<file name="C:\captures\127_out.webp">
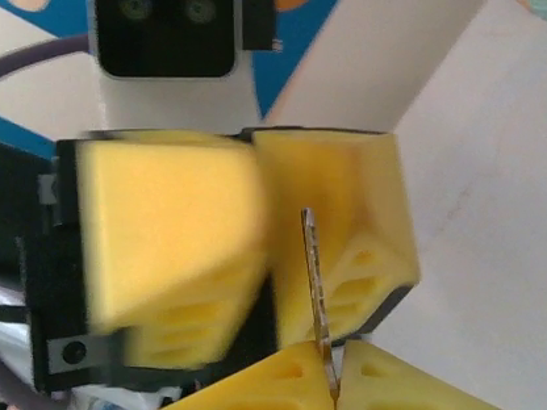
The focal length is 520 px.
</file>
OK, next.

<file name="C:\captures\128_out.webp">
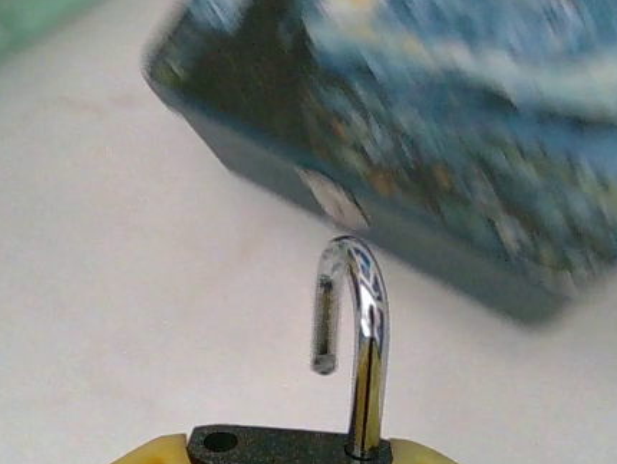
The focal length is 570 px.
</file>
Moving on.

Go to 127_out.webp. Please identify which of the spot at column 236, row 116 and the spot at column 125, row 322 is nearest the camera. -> the spot at column 125, row 322
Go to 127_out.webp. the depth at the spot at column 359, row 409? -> 0.069 meters
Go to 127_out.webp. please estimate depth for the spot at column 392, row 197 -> 0.094 meters
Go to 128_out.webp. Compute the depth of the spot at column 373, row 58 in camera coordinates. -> 0.189 meters
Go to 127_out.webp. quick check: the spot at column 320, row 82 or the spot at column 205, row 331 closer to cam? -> the spot at column 205, row 331
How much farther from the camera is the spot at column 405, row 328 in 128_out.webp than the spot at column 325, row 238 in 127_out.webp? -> 0.140 meters
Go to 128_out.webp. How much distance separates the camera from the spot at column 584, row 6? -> 0.177 meters
